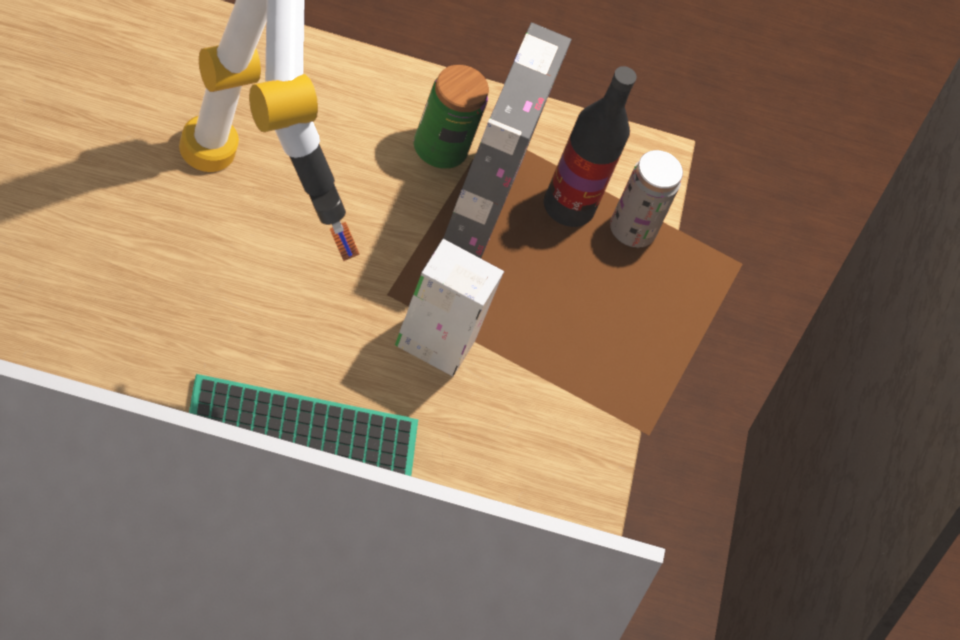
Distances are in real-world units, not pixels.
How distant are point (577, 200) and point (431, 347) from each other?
0.328 meters

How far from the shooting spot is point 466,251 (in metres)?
4.427

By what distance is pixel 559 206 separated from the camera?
4.488 m

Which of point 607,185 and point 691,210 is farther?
point 691,210

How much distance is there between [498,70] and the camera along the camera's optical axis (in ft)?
18.133

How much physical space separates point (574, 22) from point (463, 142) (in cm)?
120.4

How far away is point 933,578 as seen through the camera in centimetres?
515.0

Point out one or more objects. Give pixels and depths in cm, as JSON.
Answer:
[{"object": "jar", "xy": [451, 116], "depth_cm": 441.5}]

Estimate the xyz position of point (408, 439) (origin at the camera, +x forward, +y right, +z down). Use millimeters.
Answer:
(4235, -94, 158)

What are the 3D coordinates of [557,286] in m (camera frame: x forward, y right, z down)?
(4.451, 0.107, -0.046)

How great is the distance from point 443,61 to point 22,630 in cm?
155.1

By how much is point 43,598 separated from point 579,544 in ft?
2.585

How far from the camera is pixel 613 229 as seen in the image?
177.68 inches

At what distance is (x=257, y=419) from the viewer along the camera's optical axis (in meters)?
4.199

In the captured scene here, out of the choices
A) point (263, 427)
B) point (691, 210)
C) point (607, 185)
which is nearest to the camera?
point (263, 427)

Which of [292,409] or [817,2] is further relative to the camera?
[817,2]

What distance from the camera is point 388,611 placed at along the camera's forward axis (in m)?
4.133

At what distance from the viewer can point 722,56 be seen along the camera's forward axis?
5.662 meters
